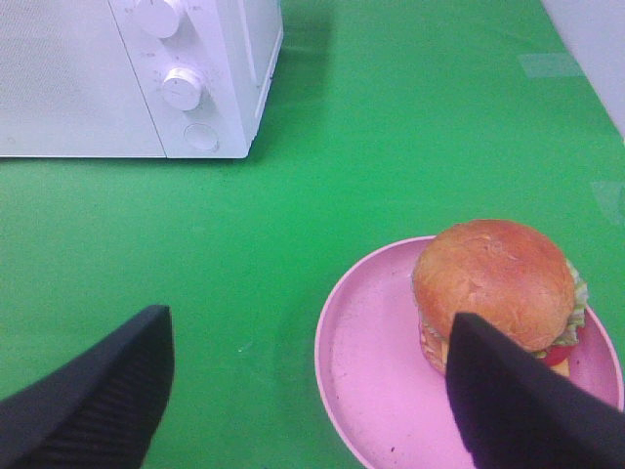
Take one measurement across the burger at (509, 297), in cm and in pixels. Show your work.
Real size ≈ 11.1 cm
Edge pixels: (415, 296), (587, 298)
Apparent size = √((587 - 415)² + (298 - 296)²) = 172 px
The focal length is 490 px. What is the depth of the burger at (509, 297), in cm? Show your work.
Distance = focal length × real size / apparent size = 490 × 11.1 / 172 = 31.6 cm
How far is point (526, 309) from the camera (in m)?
0.29
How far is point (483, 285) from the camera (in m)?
0.30
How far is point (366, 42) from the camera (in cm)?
70.8
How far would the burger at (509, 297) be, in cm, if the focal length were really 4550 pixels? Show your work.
Distance = focal length × real size / apparent size = 4550 × 11.1 / 172 = 293.6 cm
